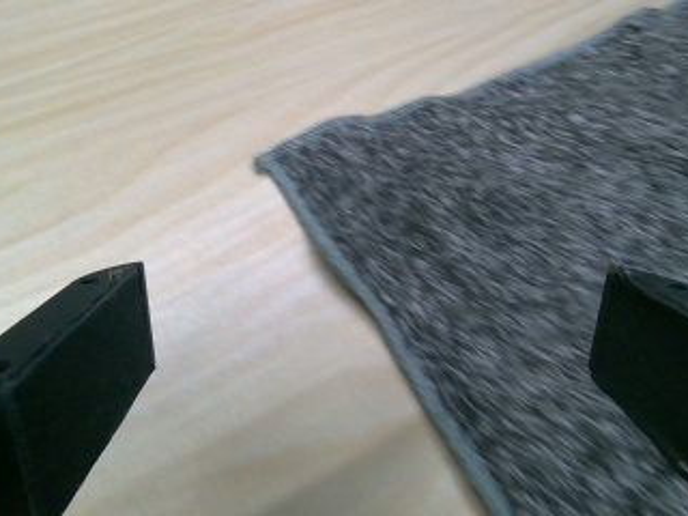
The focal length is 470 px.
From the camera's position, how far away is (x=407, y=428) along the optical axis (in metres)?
0.130

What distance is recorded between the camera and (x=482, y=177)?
17.7 cm

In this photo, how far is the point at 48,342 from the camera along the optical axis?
2.49 inches

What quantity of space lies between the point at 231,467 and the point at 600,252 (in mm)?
140

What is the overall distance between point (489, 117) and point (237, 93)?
0.103 m

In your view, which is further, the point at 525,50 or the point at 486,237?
the point at 525,50

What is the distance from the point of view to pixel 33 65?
0.182 meters

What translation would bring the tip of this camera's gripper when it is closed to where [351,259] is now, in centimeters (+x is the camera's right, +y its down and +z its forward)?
(-0.4, -0.7, 4.0)

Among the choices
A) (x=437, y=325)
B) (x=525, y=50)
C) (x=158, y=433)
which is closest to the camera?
(x=158, y=433)

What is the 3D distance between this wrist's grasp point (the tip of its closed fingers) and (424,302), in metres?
0.041

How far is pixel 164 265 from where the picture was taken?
14.6cm

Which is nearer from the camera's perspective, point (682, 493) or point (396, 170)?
point (682, 493)

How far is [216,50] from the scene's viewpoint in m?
0.197

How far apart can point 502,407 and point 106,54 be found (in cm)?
20.0

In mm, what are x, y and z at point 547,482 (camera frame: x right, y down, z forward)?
(55, 60, 126)

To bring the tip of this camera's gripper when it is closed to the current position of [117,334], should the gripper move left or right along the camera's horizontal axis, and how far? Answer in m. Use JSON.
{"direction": "left", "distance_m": 0.045}

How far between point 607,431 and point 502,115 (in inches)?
4.91

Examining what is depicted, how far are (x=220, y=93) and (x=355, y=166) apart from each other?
0.064 metres

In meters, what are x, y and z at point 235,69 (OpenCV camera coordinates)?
(-0.045, -0.078, 0.192)

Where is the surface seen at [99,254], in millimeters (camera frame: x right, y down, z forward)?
(-77, -1, 145)

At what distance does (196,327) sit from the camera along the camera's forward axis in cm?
13.7

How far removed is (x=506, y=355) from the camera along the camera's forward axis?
14.3cm

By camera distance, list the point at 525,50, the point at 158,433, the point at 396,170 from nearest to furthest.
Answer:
the point at 158,433 → the point at 396,170 → the point at 525,50

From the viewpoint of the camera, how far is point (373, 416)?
130 millimetres

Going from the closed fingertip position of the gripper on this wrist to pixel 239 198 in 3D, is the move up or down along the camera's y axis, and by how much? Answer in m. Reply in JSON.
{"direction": "up", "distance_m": 0.028}

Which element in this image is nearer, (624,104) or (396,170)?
(396,170)

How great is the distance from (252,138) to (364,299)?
3.01 inches
